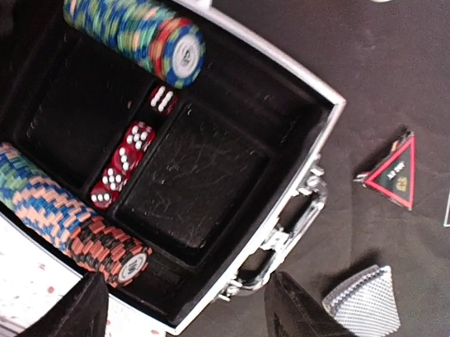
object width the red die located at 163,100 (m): 0.016
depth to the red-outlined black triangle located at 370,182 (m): 0.184
